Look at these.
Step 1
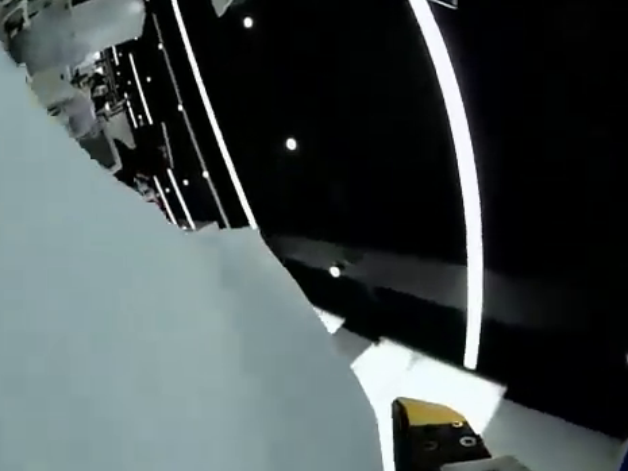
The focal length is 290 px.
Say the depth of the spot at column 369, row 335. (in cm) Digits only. 347
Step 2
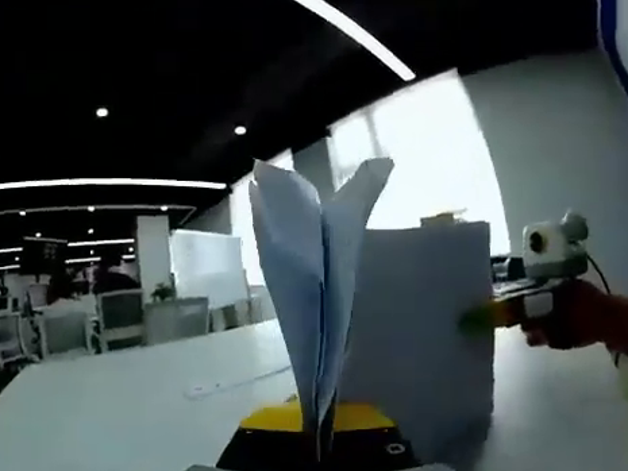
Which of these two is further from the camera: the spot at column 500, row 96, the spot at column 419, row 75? spot at column 419, row 75
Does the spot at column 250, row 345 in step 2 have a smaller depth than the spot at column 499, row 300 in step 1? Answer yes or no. Yes.
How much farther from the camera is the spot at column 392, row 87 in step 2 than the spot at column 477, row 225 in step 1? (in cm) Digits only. 102
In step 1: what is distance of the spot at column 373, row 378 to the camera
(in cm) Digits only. 284
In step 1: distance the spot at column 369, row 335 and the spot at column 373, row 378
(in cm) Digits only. 70
